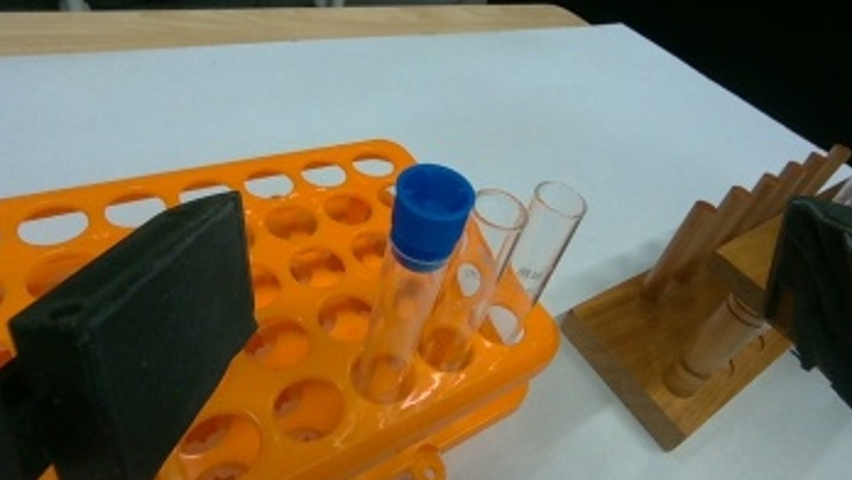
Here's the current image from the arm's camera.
Prompt: Estimate the distance from the camera to the orange rack.
A: 14 cm
B: 28 cm
Response: A

Prompt: Is the breadth of the blue cap at (434,189) smaller than 3 cm?
A: No
B: Yes
Response: B

Prompt: What distance is the blue cap at (434,189) from the camera at?
A: 22 cm
B: 11 cm
Response: B

